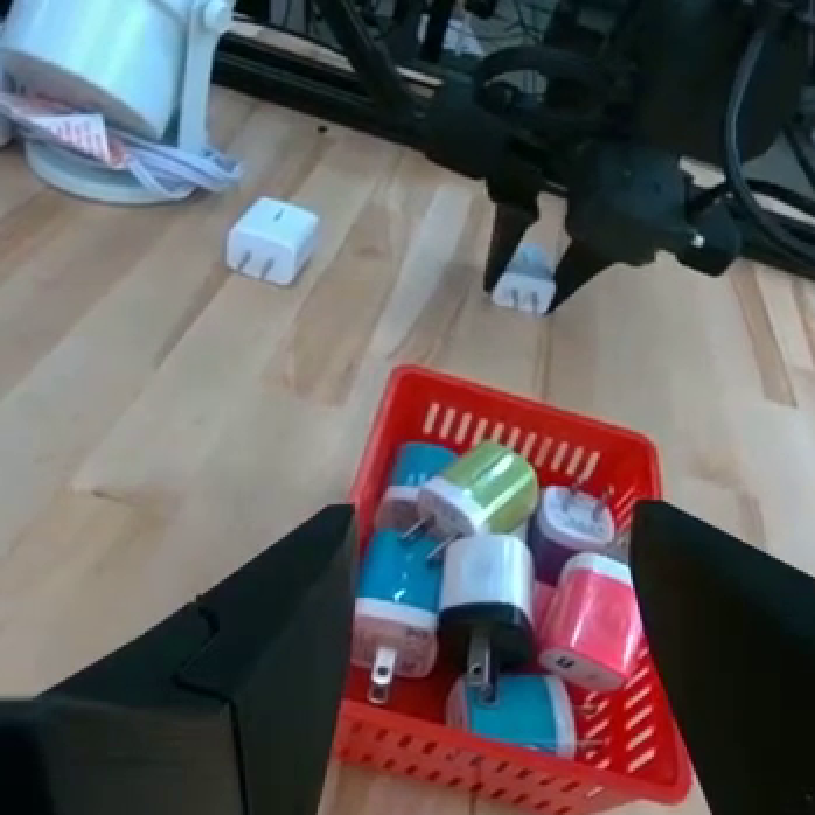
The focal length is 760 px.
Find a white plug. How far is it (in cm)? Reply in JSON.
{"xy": [269, 241], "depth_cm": 41.8}
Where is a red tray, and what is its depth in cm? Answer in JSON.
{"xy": [440, 409], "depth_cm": 31.4}
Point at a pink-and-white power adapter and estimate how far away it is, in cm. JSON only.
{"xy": [591, 634], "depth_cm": 23.8}
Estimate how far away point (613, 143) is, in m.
0.36
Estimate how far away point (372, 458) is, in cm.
27.4
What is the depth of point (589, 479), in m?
0.33
